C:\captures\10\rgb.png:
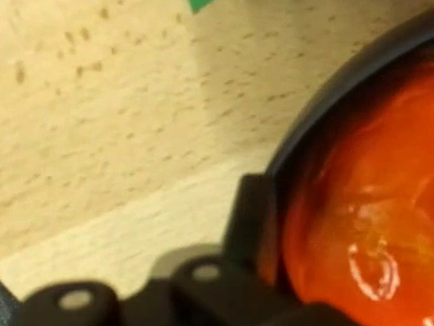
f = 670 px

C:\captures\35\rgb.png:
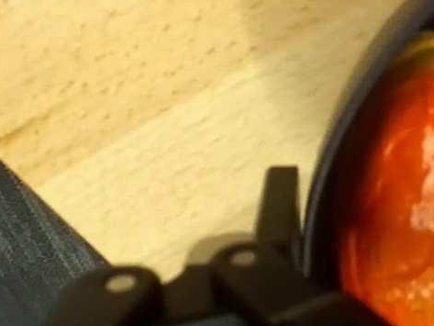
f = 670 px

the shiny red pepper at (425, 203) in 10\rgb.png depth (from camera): 16 cm.
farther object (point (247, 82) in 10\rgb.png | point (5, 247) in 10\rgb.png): Point (5, 247) in 10\rgb.png.
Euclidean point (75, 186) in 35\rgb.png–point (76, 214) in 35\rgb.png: 1 cm.
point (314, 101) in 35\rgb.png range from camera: 21 cm.
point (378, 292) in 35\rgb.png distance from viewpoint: 14 cm.
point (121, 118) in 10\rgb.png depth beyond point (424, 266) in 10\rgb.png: 8 cm.
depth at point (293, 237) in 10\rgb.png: 17 cm.
